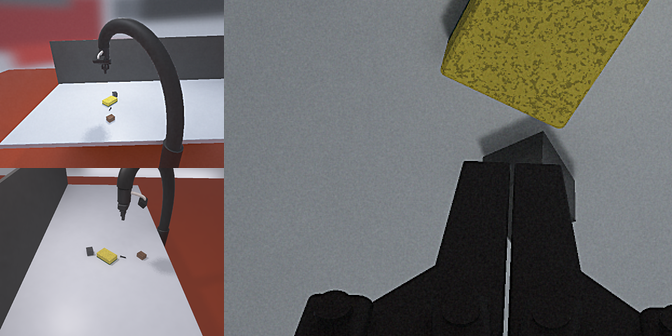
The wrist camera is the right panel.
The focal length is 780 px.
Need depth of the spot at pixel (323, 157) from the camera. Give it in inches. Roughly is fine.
I'd say 19 in.

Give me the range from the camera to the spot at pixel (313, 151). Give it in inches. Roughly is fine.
About 19 in.

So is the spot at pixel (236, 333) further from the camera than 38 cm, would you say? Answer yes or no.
Yes.

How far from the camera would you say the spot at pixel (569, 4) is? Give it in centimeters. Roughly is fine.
Roughly 36 cm.

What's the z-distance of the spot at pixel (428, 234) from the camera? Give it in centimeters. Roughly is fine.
Depth: 50 cm.

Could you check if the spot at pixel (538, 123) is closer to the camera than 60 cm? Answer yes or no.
Yes.

